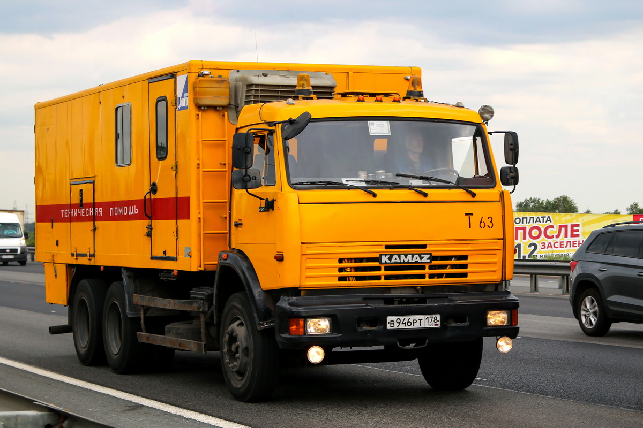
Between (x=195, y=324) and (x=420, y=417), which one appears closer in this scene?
(x=420, y=417)

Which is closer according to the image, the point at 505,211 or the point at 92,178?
the point at 505,211

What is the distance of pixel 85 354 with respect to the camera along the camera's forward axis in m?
11.8

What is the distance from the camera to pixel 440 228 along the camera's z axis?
7.95 metres

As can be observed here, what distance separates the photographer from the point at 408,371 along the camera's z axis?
10602 millimetres

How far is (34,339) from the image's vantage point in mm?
14648

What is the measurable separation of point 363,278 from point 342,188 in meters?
0.76

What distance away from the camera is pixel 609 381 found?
31.6 feet

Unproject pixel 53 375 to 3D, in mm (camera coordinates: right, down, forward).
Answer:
(-3005, 1814, 10586)

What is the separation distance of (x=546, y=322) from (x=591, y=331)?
7.18ft

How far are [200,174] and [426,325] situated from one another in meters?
2.81

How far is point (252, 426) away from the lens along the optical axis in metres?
7.29

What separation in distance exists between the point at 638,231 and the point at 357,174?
7.16 metres

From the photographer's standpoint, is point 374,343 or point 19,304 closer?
point 374,343

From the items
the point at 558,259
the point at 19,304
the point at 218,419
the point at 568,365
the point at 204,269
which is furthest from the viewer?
the point at 558,259

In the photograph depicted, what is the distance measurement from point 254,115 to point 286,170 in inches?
38.4

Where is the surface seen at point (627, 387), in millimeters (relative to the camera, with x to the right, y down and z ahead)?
(2997, 1699, 9242)

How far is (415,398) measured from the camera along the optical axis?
28.3ft

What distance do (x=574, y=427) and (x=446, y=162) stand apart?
2.49 meters

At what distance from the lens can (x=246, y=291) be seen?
825 cm

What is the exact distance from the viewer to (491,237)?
26.7 feet

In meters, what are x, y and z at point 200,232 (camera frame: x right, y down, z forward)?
(-1.19, 0.18, 9.26)

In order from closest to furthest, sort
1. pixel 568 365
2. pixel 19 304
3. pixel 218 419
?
1. pixel 218 419
2. pixel 568 365
3. pixel 19 304
